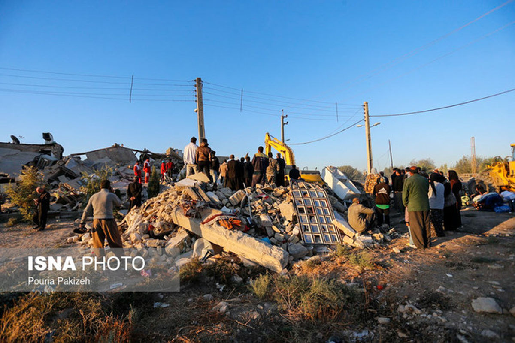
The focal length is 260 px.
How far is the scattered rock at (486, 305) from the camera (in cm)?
305.3
